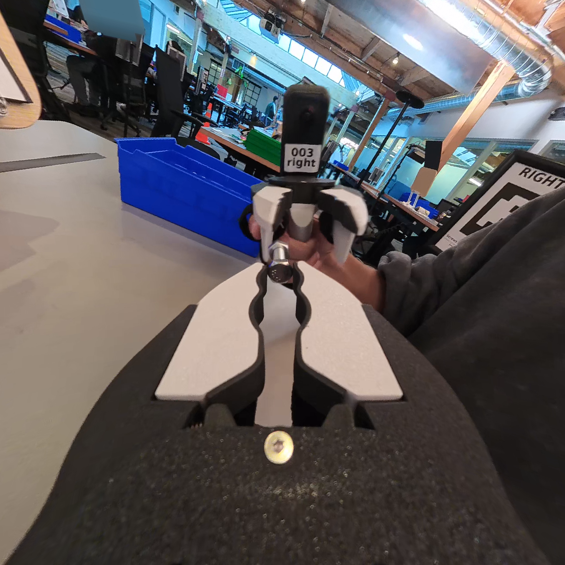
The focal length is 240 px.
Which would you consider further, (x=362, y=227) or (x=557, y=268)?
(x=557, y=268)

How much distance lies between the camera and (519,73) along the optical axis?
9.540ft

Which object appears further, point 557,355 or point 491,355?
point 491,355

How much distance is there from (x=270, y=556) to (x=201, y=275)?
0.352 meters

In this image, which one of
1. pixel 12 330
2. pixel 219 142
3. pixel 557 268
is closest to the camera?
pixel 12 330

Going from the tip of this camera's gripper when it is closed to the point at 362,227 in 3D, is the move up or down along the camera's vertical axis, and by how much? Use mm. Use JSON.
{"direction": "up", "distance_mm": 27}

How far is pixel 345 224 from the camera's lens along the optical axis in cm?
17.5

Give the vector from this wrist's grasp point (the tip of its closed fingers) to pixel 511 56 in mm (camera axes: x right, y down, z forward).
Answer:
(2685, -2647, 2638)

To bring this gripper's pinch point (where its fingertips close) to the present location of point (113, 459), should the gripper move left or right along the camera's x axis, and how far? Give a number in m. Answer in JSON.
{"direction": "left", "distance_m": 0.035}

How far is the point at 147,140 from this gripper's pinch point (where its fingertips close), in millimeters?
480

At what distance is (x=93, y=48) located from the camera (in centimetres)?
247.7

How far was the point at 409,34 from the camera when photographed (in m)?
3.172

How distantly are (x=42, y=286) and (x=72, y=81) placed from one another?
405.4 cm

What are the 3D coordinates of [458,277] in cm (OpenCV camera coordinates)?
(28.6, -0.8, 38.4)

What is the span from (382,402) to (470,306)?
366 millimetres

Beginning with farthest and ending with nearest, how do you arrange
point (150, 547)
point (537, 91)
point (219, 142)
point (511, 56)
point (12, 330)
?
point (537, 91) > point (511, 56) > point (219, 142) > point (12, 330) > point (150, 547)

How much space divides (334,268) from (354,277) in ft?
0.165

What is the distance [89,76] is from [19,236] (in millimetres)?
3865

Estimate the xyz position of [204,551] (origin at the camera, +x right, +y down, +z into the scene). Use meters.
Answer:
(-0.012, 0.042, 0.037)

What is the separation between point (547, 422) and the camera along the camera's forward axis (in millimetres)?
223

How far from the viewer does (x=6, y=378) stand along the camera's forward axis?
0.569 ft

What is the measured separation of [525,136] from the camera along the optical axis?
3.640 m

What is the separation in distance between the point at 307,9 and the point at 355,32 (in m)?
1.121

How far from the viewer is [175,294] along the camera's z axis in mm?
310

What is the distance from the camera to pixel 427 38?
3.167 m

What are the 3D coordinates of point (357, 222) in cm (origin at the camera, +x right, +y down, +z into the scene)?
(5.0, -4.0, 16.0)

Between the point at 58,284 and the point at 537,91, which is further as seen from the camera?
the point at 537,91
